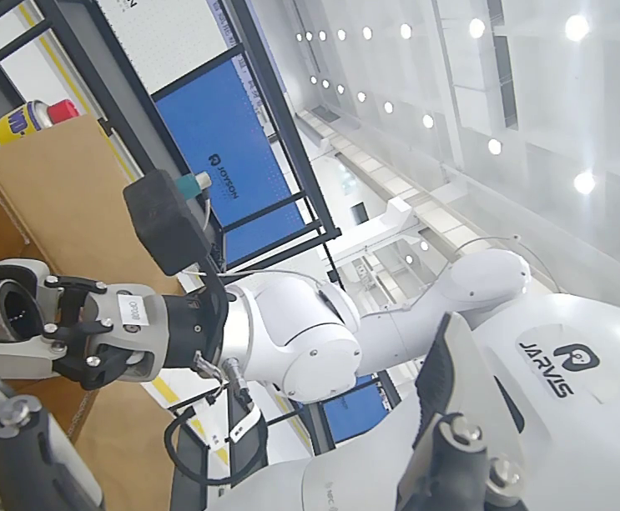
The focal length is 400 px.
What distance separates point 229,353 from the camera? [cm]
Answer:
approximately 28.2 centimetres
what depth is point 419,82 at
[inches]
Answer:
approximately 264.2 inches
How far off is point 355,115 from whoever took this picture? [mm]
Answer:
approximately 8056 millimetres
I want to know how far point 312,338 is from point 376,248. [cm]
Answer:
approximately 665.2 centimetres
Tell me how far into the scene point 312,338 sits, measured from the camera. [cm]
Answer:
approximately 30.5 centimetres
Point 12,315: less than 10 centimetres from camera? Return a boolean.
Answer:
false
